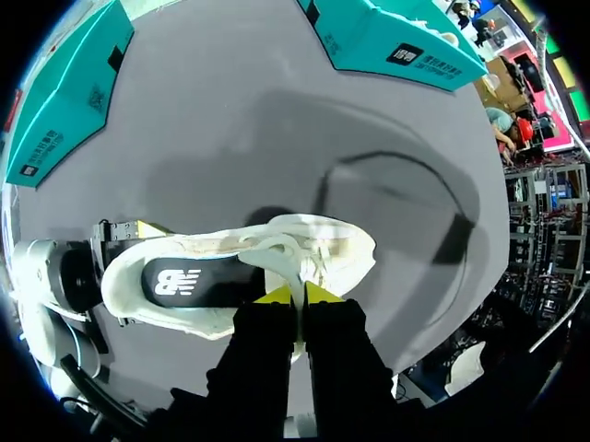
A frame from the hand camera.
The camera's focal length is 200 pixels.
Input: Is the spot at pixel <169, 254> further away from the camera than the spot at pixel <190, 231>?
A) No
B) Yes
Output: A)
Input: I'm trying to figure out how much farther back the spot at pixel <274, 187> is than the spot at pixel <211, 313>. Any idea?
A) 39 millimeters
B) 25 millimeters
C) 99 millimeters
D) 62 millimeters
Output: D)
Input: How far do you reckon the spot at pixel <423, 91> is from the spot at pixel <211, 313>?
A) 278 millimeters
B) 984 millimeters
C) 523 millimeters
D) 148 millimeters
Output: C)
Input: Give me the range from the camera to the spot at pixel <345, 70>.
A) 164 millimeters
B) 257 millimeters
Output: B)
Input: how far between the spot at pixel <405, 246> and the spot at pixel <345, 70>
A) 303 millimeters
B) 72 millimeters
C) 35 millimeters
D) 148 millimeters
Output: A)
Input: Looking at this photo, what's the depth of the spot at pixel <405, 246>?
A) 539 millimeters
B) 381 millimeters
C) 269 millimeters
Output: C)
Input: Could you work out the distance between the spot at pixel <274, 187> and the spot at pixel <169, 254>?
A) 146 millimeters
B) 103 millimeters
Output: A)
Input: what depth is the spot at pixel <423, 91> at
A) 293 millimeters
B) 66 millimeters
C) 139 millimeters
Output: A)
